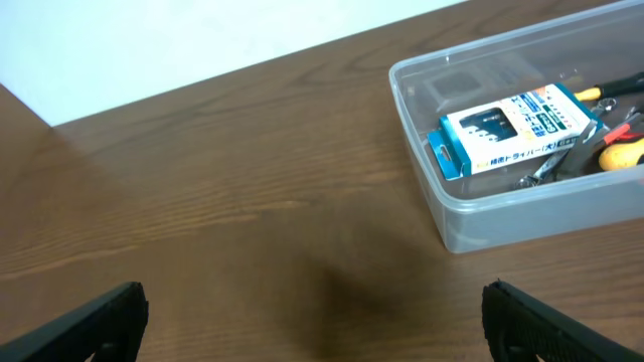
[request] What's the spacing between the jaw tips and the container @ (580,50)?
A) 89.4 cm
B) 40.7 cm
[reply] B
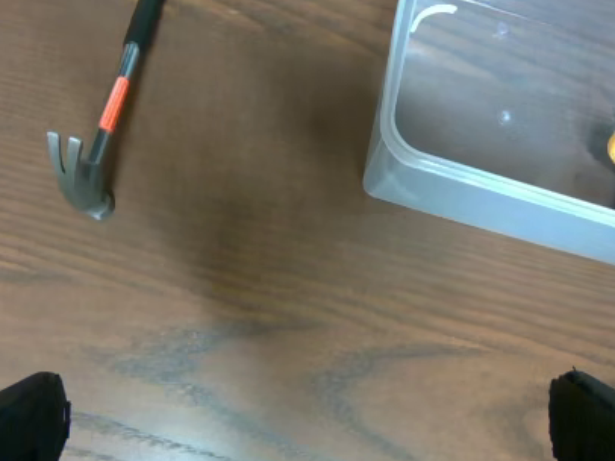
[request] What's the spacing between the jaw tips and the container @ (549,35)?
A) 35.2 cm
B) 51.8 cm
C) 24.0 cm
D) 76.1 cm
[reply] A
